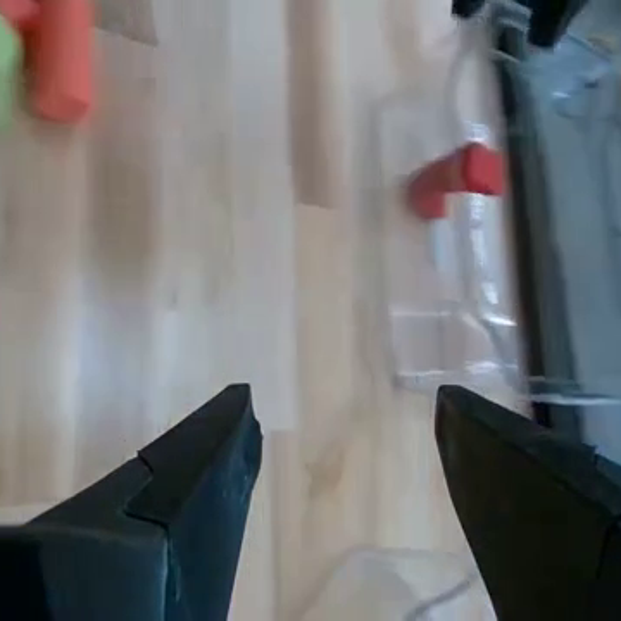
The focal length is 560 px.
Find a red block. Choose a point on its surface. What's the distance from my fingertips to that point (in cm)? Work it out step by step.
Where the fingertips would meet: pixel (354, 411), depth ≈ 10.9 cm
Red block: pixel (456, 173), depth ≈ 38.7 cm
Ahead = object depth - fingertip depth = 38.7 - 10.9 = 27.8 cm
Right of the fingertips ≈ 9.8 cm
Down from the fingertips ≈ -11.8 cm
Straight-line distance = √(ahead² + right² + down²) = √(27.8² + 9.8² + (-11.8)²) = 31.8 cm
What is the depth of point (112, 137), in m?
0.32
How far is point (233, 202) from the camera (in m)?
0.35
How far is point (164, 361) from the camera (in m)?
0.31
